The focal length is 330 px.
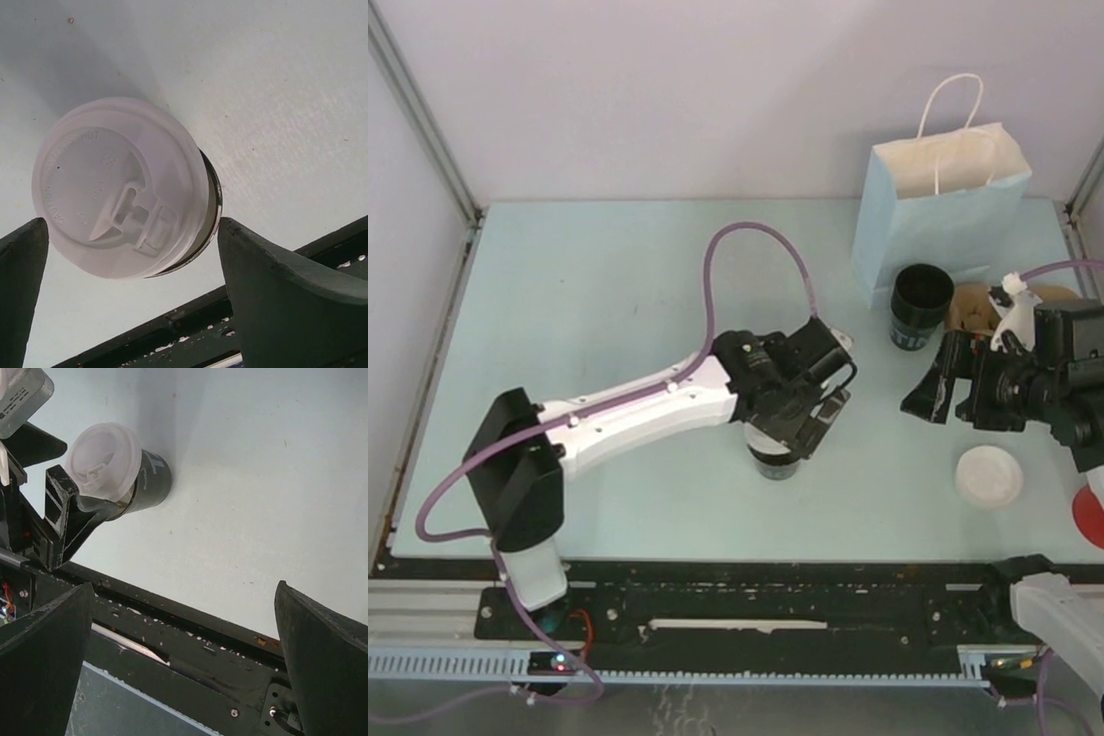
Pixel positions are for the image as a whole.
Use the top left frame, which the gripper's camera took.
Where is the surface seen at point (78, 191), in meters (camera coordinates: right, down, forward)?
(-0.050, 0.004, 0.152)

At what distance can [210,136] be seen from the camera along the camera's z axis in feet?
0.822

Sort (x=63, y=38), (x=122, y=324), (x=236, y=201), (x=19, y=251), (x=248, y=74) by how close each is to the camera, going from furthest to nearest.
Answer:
(x=122, y=324) → (x=236, y=201) → (x=248, y=74) → (x=63, y=38) → (x=19, y=251)

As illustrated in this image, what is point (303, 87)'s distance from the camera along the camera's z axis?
0.792 ft

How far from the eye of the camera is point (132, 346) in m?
0.338

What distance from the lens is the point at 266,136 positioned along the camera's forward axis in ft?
0.834

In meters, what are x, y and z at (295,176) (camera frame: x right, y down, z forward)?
(0.085, -0.006, 0.269)

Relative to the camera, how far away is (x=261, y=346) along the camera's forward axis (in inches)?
4.08

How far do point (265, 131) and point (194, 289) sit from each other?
0.156m

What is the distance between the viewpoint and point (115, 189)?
0.149 m

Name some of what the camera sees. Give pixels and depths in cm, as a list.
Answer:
- lidded cup (119, 184): 14.8 cm

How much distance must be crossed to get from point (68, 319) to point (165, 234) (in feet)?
0.763

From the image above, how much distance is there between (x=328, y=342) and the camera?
6.9 centimetres

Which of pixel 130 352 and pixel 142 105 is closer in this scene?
pixel 142 105

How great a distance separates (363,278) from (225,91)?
0.675 feet

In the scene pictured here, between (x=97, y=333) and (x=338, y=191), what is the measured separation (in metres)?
0.259

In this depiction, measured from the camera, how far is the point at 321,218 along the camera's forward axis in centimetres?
28.6
